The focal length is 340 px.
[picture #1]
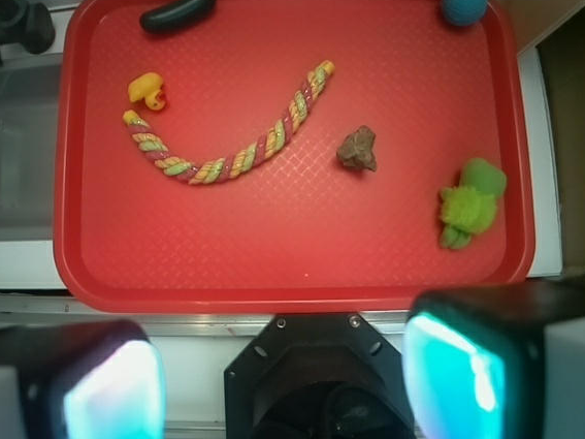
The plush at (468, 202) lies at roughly 26.8 cm from the camera.
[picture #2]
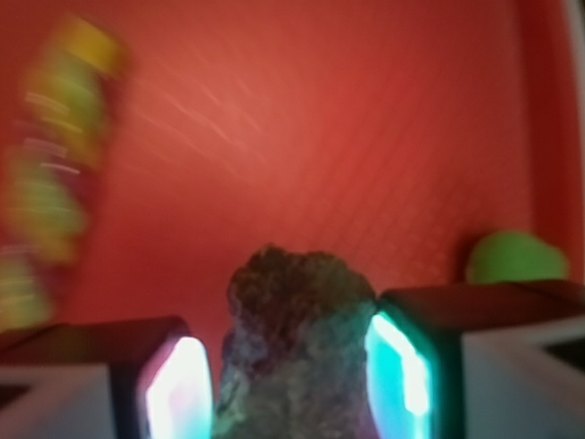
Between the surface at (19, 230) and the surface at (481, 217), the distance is 17.1 cm.
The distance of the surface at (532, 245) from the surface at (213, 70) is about 13.0 cm.
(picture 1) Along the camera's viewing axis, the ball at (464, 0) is 26.7 cm out.
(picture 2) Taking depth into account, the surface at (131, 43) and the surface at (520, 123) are 15.3 cm apart.
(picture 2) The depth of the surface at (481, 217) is 14.5 cm.
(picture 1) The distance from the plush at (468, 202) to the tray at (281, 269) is 15.9 cm.
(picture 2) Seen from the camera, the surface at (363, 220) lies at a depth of 13.0 cm.
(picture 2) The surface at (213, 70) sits 10.7 cm from the camera.
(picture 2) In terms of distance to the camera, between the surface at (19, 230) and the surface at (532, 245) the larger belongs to the surface at (532, 245).
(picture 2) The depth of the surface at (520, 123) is 14.1 cm.
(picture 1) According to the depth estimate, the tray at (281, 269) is 28.0 cm from the camera.
